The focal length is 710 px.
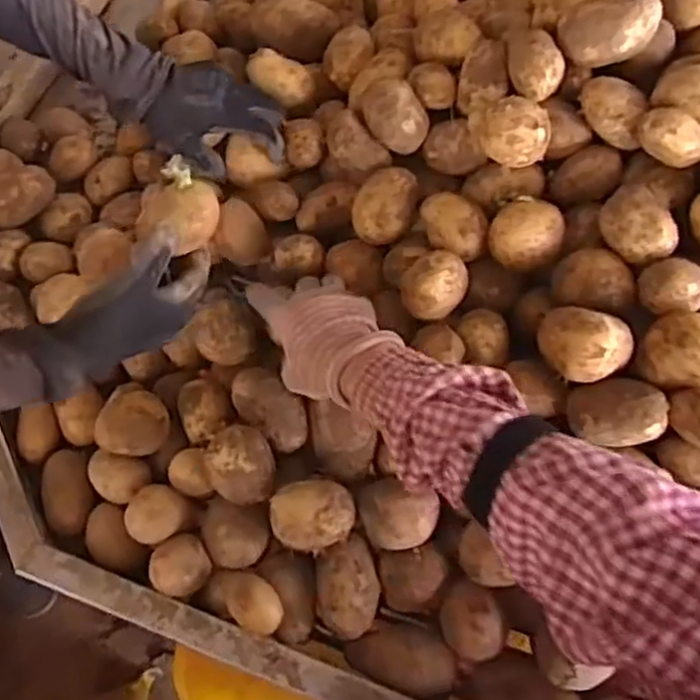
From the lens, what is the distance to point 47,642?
4.230ft

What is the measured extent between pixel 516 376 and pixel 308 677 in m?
0.271

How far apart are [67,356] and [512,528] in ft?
0.980

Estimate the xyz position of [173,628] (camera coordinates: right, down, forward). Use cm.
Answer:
(-13.4, 20.8, 55.0)

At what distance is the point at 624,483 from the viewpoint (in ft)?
1.220

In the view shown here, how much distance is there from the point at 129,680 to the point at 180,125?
1025 millimetres

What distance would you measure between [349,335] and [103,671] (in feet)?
3.321

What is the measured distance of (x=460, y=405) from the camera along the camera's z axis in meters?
0.468

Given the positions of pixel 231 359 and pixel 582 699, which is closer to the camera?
pixel 582 699

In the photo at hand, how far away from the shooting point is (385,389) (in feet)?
1.585

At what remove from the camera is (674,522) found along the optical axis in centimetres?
36.6

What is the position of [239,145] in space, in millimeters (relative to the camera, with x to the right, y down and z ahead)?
(-111, -205, 683)

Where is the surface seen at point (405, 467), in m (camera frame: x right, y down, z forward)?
(0.036, 0.076, 0.479)

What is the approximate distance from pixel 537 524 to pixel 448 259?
0.233 metres

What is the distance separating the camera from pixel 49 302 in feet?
2.086

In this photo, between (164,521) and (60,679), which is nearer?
(164,521)

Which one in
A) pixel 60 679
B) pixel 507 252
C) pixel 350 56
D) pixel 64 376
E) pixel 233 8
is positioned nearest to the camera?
pixel 64 376

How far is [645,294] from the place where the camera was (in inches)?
20.98

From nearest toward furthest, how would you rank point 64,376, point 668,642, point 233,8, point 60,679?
1. point 668,642
2. point 64,376
3. point 233,8
4. point 60,679

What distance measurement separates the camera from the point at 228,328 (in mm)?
606

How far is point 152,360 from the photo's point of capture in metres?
0.648

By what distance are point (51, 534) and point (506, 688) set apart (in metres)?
0.378

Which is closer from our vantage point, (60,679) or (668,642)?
(668,642)
